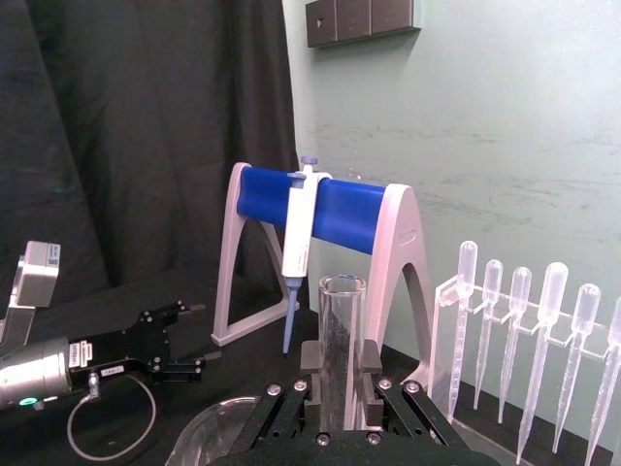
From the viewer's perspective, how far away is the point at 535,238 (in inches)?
26.12

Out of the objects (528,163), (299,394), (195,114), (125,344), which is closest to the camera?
(299,394)

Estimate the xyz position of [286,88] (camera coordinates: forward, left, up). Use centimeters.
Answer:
(90.9, 5.5, 34.5)

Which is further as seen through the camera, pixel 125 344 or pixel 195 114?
pixel 195 114

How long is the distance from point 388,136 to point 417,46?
17.8 centimetres

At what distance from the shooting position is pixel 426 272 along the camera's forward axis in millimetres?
419

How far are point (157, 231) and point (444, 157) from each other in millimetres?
624

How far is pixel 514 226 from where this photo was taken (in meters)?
0.680

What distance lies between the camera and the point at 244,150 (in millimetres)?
908

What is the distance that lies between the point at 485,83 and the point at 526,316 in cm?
47.7

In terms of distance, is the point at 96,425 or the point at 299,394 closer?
the point at 299,394

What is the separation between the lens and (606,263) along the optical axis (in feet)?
1.967

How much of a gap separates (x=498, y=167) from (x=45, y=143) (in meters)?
0.790

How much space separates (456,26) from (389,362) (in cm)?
56.3

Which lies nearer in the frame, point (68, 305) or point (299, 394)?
point (299, 394)

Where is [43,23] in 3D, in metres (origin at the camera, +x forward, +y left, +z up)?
(0.620, 0.436, 0.343)

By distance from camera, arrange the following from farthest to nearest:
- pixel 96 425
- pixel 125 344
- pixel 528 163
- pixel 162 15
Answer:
pixel 162 15 → pixel 528 163 → pixel 96 425 → pixel 125 344

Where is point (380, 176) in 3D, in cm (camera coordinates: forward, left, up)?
(84.8, -15.7, 12.7)

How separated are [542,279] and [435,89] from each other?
39.4cm

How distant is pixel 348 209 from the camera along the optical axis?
0.408 meters

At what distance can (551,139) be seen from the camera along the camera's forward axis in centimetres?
59.9

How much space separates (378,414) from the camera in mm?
134

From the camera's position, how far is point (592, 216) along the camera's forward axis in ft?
1.947
